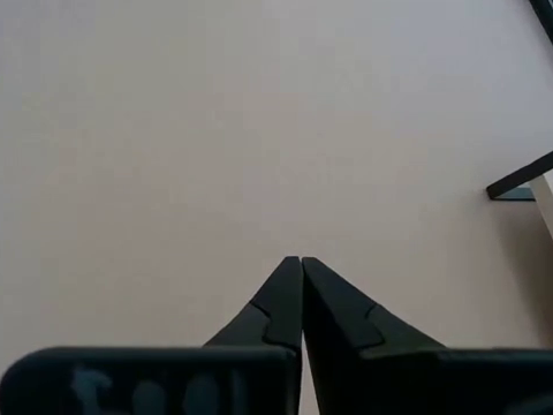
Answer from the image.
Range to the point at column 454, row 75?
~356 mm

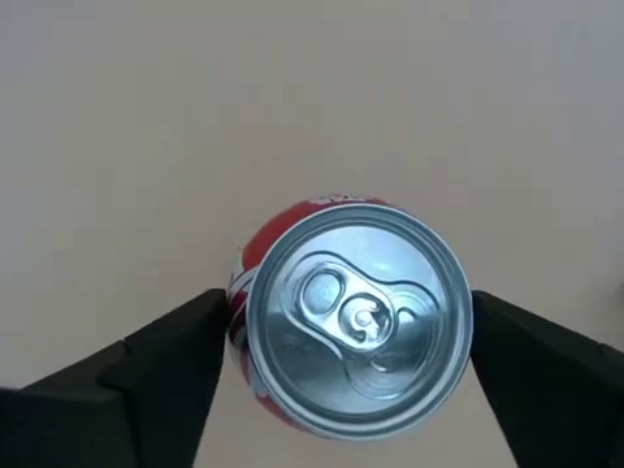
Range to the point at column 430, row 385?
~91 mm

